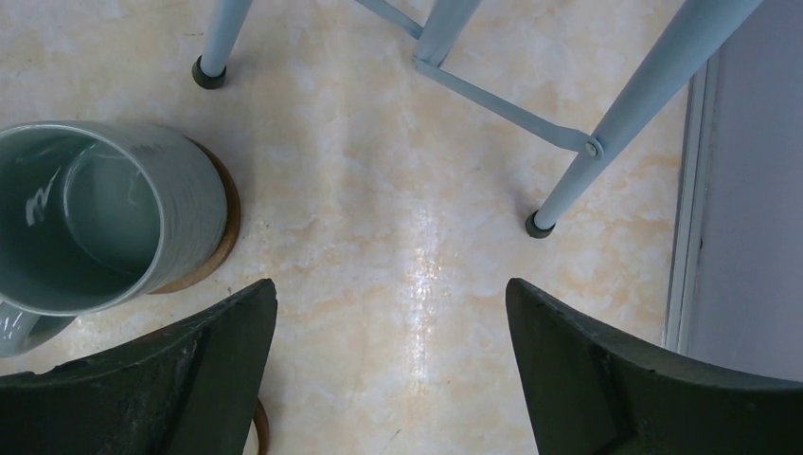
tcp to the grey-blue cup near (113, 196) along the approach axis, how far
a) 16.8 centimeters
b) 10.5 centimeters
b
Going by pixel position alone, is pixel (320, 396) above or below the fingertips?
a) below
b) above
a
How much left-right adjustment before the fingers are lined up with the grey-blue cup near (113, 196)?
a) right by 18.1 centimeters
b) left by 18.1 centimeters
b
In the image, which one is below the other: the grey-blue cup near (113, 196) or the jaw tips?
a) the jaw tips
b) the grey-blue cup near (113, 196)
a
